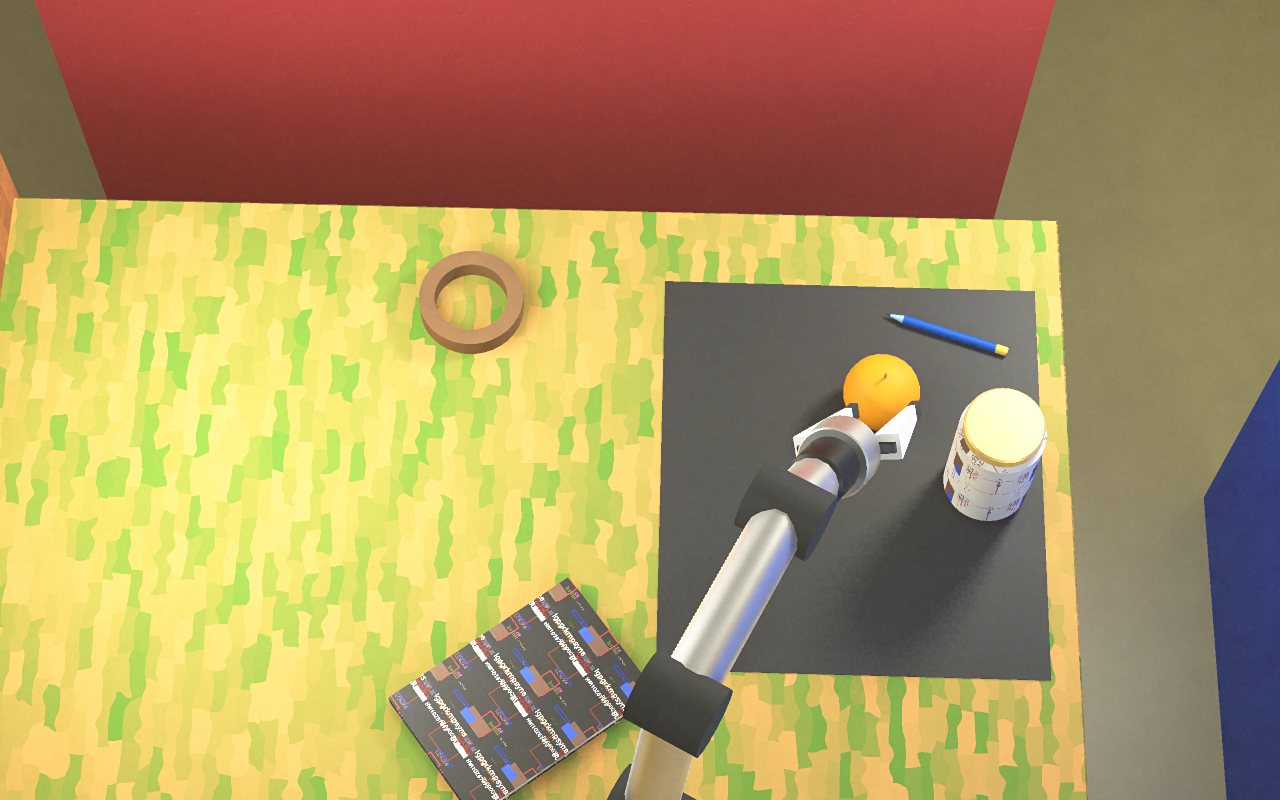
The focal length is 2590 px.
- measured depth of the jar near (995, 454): 249 centimeters
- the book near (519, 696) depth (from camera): 252 centimeters
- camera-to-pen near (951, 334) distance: 270 centimeters
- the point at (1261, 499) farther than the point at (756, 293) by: 44 centimeters
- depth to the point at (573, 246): 275 centimeters
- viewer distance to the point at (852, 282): 273 centimeters
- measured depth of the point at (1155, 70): 376 centimeters
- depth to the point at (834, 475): 231 centimeters
